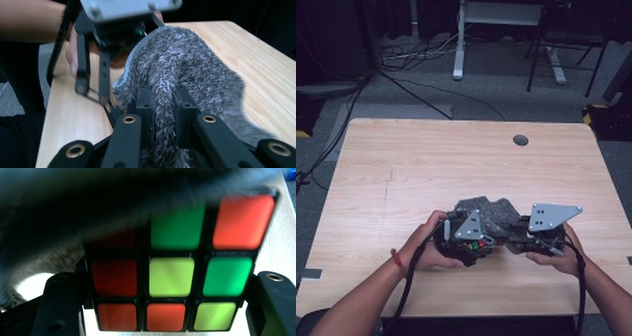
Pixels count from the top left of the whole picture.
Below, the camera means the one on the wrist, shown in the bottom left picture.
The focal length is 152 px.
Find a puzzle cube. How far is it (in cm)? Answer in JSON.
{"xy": [171, 276], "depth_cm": 6.6}
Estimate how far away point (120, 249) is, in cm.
6.2
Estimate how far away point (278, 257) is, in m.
0.16
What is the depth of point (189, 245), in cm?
6.1
